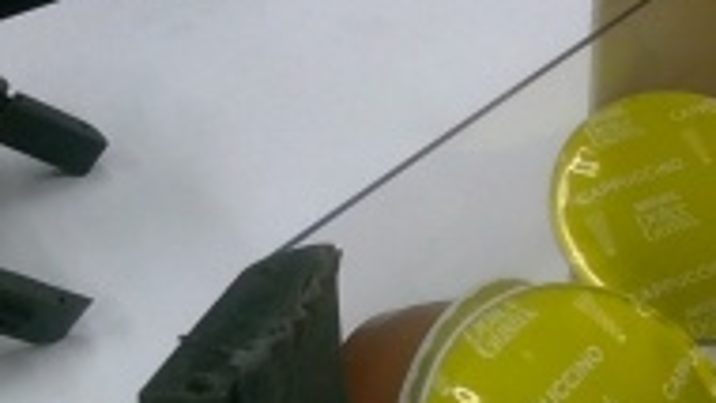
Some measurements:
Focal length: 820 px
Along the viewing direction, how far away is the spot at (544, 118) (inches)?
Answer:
Approximately 14.8 in
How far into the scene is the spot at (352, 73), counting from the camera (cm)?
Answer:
Approximately 41.2 cm
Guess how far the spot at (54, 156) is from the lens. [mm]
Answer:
Approximately 366 mm
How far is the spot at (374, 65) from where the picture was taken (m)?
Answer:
Approximately 0.415 m
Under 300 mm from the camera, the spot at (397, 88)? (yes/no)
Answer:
No
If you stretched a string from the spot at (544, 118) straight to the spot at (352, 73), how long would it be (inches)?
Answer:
Approximately 3.9 in
